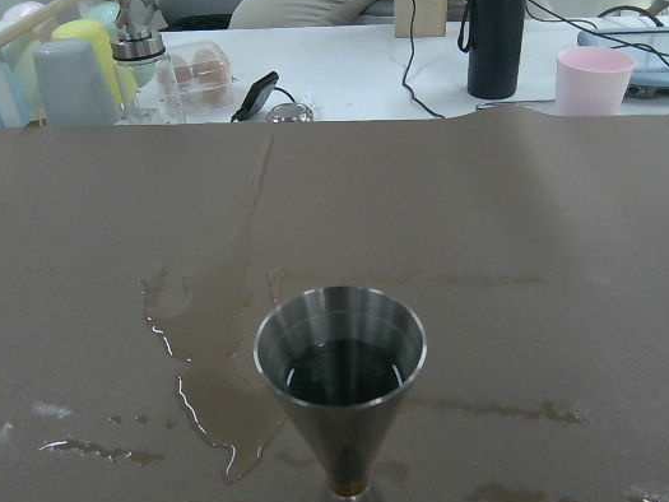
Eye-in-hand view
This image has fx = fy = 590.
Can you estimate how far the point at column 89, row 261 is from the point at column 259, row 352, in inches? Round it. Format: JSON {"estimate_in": 11}
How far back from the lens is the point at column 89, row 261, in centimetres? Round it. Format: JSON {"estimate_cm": 41}
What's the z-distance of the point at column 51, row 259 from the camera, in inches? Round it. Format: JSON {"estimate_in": 16}
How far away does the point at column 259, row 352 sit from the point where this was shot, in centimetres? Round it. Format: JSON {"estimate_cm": 16}
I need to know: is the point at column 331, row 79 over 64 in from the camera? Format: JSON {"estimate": false}
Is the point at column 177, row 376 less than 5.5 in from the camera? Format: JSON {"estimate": false}
